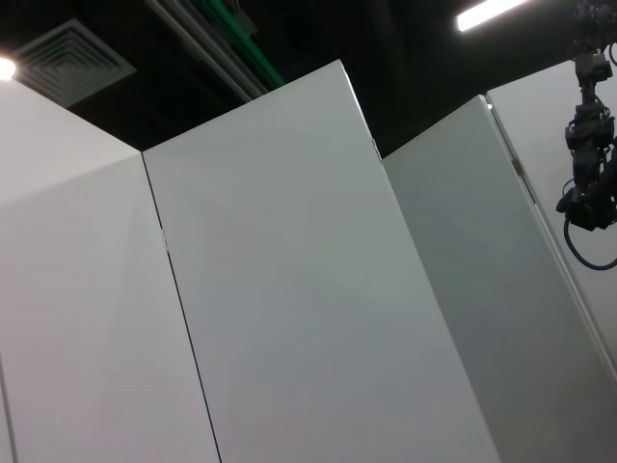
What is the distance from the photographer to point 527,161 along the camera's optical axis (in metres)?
1.378

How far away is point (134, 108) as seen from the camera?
3.444 meters

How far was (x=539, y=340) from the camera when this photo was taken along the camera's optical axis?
1253 millimetres

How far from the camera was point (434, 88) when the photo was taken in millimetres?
5154

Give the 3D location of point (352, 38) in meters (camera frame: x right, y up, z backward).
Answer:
(0.366, 1.429, -4.301)

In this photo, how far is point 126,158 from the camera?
101.9cm

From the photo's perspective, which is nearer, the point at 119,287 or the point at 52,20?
the point at 119,287

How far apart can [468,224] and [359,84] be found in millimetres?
3473

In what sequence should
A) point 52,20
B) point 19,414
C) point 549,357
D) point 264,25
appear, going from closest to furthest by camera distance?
point 19,414 → point 549,357 → point 52,20 → point 264,25

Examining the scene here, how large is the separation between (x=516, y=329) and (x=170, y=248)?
797 mm

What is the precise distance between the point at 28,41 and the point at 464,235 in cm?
236.5

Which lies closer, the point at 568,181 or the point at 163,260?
the point at 163,260

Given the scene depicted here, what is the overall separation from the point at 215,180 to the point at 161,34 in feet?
7.899

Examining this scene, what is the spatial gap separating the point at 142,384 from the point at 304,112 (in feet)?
1.705

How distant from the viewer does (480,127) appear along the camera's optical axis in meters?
1.482

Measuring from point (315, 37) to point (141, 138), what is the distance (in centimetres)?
142.8

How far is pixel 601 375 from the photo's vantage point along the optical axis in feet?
3.709

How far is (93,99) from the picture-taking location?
3247mm

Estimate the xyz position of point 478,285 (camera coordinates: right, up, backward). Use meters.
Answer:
(0.431, -0.124, -1.439)

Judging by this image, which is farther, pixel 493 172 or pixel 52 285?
pixel 493 172

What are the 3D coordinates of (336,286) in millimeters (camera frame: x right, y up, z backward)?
(54, -81, -902)

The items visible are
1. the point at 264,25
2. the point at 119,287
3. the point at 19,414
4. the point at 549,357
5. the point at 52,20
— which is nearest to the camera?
the point at 19,414

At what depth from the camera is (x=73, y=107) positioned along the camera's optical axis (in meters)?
3.228
